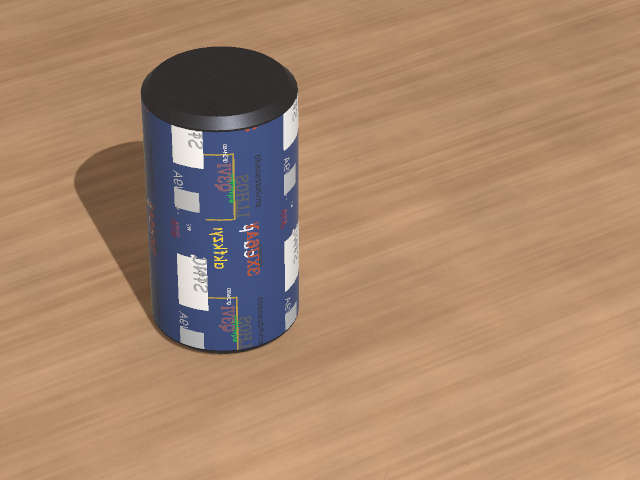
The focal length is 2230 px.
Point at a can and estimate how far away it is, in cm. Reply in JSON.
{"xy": [222, 198], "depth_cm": 93.0}
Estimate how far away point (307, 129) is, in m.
1.135
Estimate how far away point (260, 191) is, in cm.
93.4
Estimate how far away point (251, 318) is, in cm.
96.8
